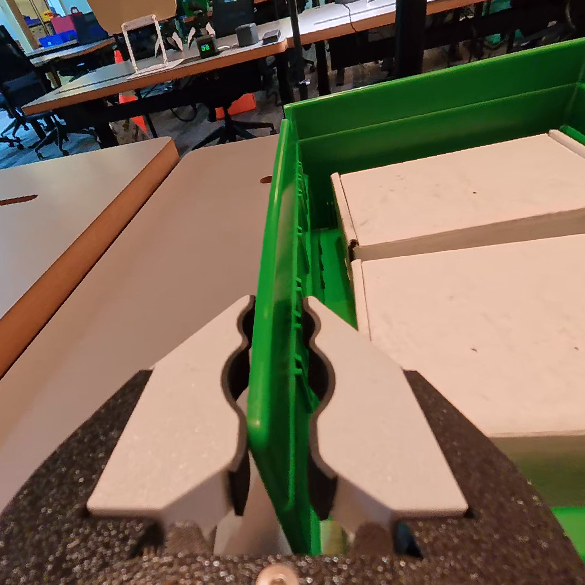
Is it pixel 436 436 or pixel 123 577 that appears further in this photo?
pixel 436 436

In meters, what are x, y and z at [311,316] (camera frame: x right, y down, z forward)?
(0.006, 0.010, 0.122)

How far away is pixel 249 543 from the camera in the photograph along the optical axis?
0.485 feet

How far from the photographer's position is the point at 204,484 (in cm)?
6.2

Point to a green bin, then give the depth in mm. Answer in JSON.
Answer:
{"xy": [434, 93], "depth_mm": 287}

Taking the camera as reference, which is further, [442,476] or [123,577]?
[442,476]

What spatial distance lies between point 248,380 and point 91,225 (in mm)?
377

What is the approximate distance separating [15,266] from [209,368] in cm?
36.7

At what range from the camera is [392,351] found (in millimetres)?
150

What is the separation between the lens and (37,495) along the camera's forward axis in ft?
0.20

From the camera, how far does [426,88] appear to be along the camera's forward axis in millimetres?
285

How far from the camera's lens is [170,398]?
0.273 ft

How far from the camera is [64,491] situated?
0.198 feet

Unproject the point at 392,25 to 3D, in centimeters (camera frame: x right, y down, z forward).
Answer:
(35.4, -92.5, 145.6)

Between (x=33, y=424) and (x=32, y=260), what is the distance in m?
0.20

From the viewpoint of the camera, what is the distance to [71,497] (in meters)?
0.06
